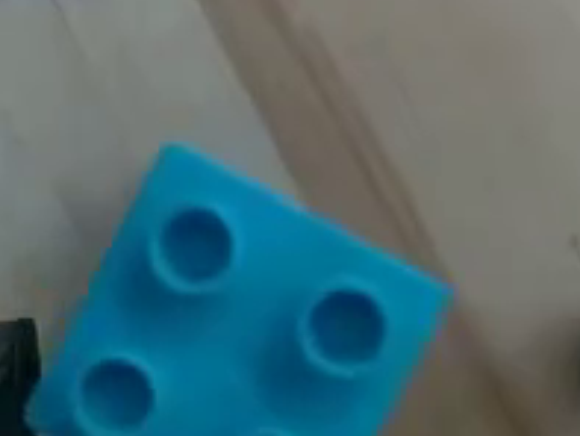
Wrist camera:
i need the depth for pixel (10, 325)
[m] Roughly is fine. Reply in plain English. Estimated at 0.10 m.
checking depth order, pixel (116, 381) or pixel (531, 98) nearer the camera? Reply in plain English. That's pixel (116, 381).
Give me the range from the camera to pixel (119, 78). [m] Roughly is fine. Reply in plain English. Its depth is about 0.12 m.
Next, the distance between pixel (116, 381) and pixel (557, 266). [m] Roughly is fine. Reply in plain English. I get 0.05 m.
